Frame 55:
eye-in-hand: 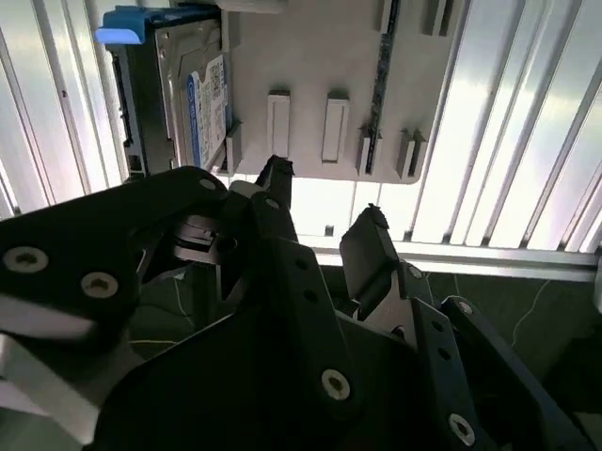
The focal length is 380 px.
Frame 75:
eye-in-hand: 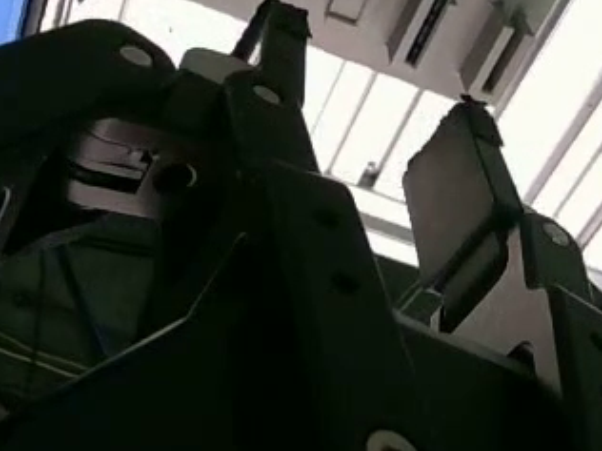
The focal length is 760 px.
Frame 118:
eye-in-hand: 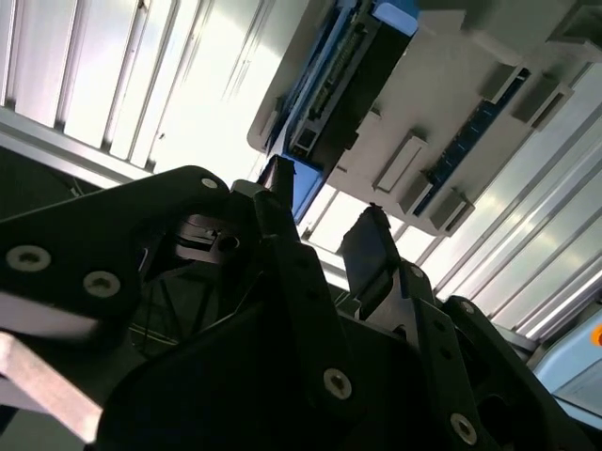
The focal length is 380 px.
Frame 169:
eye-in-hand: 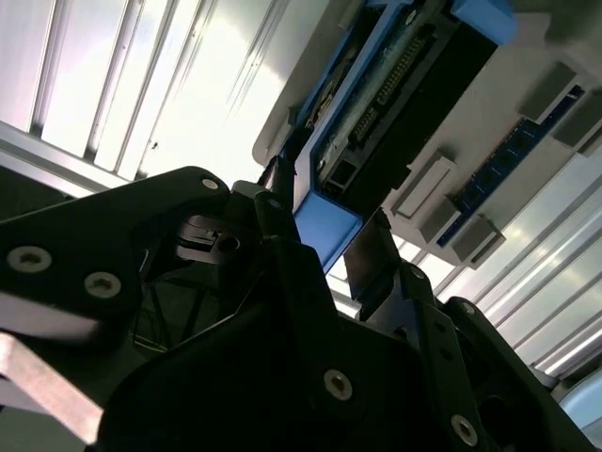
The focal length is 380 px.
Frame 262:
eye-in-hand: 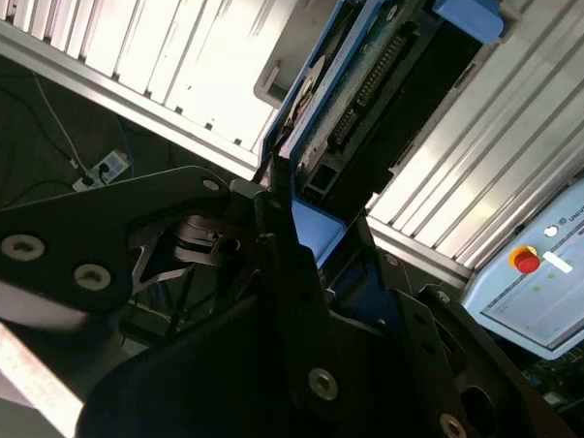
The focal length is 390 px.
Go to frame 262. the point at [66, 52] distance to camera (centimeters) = 42.9
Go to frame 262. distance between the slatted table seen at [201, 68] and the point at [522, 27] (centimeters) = 35.9
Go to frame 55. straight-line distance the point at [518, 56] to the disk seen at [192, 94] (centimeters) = 25.3
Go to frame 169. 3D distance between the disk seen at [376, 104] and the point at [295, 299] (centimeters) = 6.9
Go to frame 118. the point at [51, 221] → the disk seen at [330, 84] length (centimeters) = 11.7
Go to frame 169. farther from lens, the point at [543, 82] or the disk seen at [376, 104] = point at [543, 82]
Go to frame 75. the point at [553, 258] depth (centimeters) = 11.6
